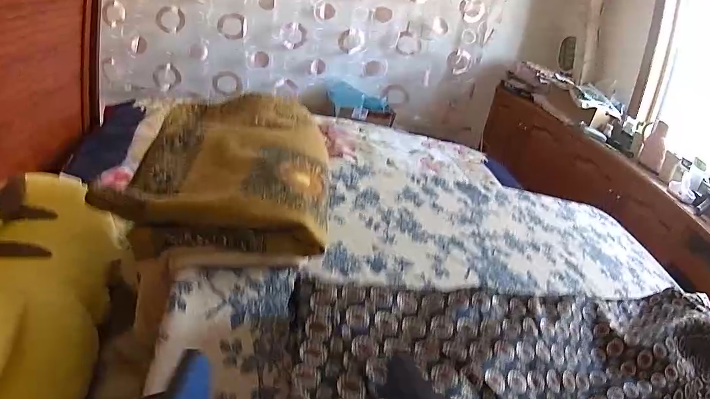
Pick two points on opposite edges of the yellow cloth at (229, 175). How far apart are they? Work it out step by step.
Actual size: about 17.5 cm
Edge pixels: (132, 179), (327, 173)
Size in pixels = sqrt((327 - 132)^2 + (179 - 173)^2) = 195 px
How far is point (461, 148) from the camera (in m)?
1.583
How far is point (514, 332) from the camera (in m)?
0.247
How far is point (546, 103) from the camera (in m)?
1.737
